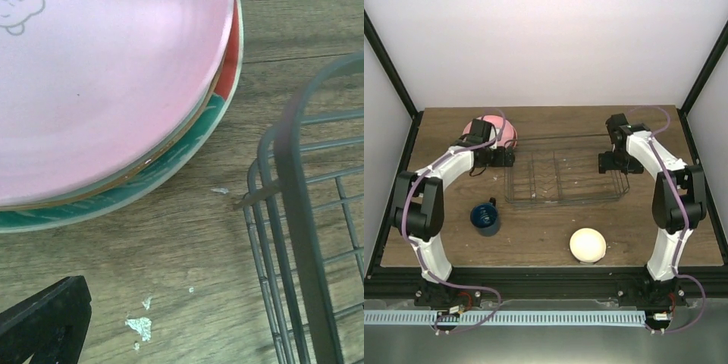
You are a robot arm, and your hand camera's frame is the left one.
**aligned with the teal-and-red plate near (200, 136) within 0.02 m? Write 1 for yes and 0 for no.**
0

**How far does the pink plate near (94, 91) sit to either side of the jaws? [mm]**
62 mm left

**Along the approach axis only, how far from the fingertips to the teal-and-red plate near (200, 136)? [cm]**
7.3 cm

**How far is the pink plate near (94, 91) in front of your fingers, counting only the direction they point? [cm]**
7.2 cm

